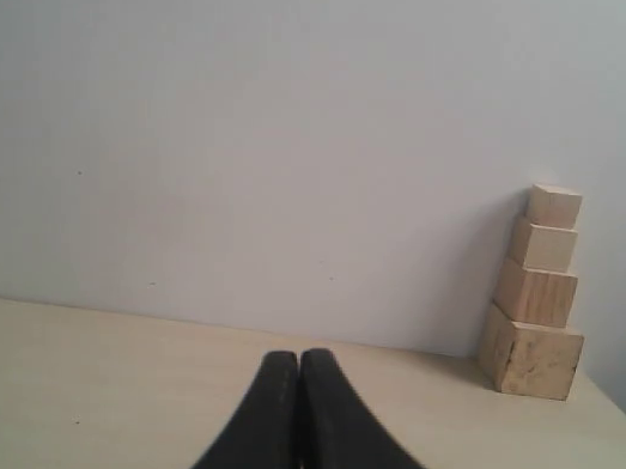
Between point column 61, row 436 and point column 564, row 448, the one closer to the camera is point column 61, row 436.
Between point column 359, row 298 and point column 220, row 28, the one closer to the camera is point column 220, row 28.
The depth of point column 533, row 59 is 0.64 m.
